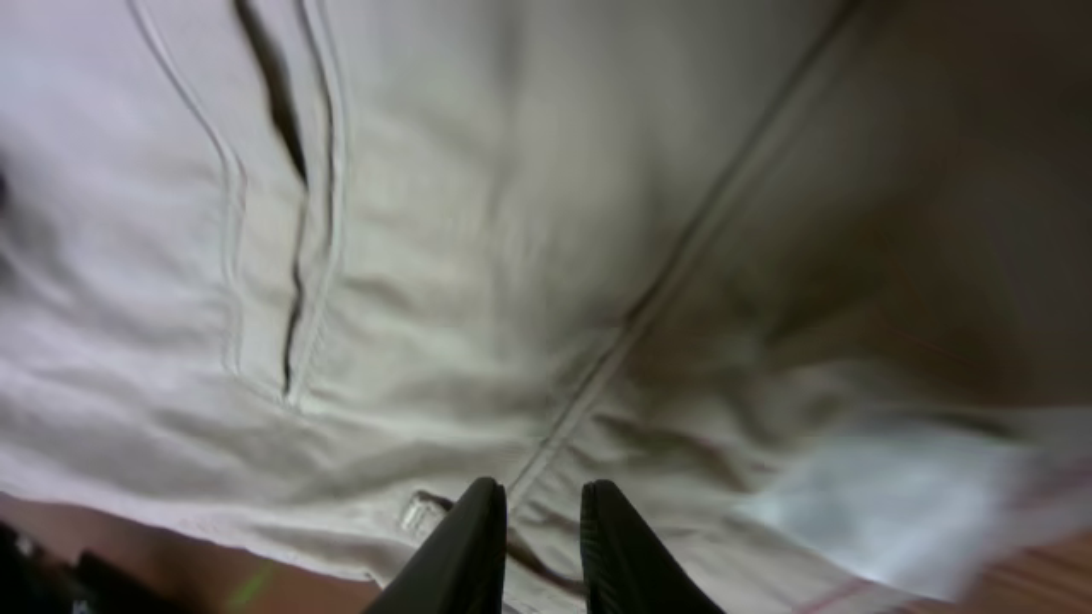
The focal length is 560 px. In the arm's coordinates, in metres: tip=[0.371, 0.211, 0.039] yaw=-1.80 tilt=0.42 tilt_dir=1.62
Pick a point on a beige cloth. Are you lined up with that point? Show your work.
Beige cloth: pixel (548, 292)
Going straight down, the gripper lands at: (618, 361)
Offset right in the image ≈ -0.018 m
Offset up in the image ≈ 0.014 m
Image right, in the arm's axes = (cos(yaw), sin(yaw)) = (cos(-1.80), sin(-1.80)) = (-0.227, -0.974)
Image up, in the arm's axes = (-sin(yaw), cos(yaw)) = (0.974, -0.227)
Move = offset right × image right + offset up × image up = -0.018 × (-0.227, -0.974) + 0.014 × (0.974, -0.227) = (0.018, 0.014) m
New position = tip + move = (0.371, 0.211) + (0.018, 0.014) = (0.389, 0.225) m
Length of the move = √(0.018² + 0.014²) = 0.023 m
Lined up (within 0.02 m)? 0.023 ≥ 0.02, so no
